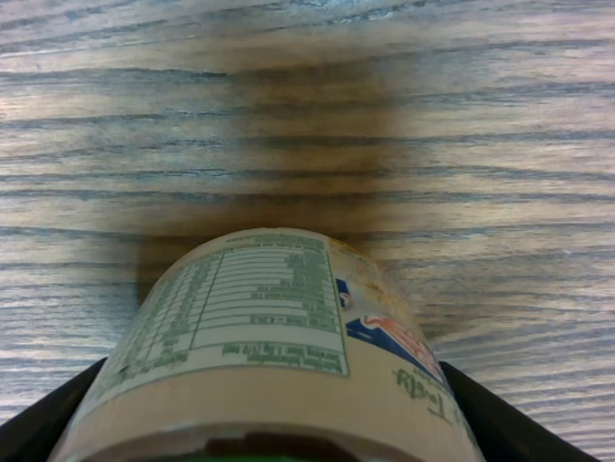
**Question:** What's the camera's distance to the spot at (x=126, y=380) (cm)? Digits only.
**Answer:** 6.3

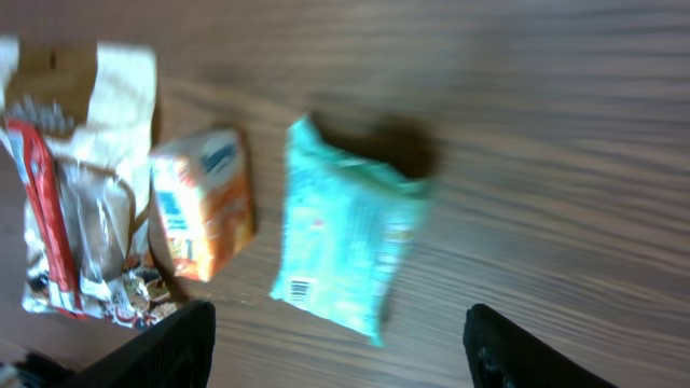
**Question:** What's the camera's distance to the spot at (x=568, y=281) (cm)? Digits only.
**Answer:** 17.9

